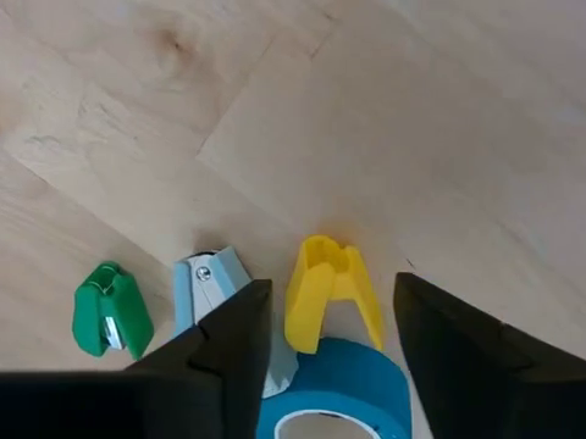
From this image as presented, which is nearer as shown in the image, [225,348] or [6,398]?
[6,398]

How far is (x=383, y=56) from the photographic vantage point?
98 mm

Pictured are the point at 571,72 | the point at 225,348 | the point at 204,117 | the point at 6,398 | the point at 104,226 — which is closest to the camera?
the point at 6,398

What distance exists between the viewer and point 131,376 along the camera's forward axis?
35 millimetres

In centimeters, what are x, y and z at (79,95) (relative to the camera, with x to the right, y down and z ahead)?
(-6.6, -3.8, 12.2)

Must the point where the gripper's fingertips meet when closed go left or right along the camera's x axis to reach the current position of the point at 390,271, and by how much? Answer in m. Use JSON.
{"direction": "right", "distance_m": 0.021}

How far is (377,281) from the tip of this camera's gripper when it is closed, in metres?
0.03

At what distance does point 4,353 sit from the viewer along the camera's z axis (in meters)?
0.21

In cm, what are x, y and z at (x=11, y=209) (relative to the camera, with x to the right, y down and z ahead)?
(-11.0, -0.4, 15.4)

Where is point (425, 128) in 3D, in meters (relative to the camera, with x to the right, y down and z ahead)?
(0.035, -0.024, 0.104)

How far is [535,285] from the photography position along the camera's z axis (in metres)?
0.12

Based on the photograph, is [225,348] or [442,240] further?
[442,240]

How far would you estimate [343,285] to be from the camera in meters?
0.12

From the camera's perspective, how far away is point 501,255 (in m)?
0.12

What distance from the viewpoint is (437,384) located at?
0.08 metres

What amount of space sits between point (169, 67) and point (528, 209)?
0.353 feet

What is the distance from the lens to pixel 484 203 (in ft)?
0.36

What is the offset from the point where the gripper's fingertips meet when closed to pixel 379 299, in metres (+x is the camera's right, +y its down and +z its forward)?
(0.019, 0.008, 0.028)

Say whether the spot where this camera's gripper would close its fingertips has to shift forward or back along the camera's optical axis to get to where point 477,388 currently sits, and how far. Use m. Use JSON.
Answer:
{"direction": "back", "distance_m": 0.043}

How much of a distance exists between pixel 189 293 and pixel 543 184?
11.1 cm

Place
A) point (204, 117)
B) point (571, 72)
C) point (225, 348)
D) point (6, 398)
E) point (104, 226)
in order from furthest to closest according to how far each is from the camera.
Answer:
1. point (104, 226)
2. point (204, 117)
3. point (571, 72)
4. point (225, 348)
5. point (6, 398)

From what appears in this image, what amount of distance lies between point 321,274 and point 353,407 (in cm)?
5.5

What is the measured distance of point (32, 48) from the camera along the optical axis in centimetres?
11.7

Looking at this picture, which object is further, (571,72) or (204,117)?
(204,117)

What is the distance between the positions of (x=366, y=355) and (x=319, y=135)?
85 mm

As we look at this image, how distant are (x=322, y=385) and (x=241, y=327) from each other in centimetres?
7.7
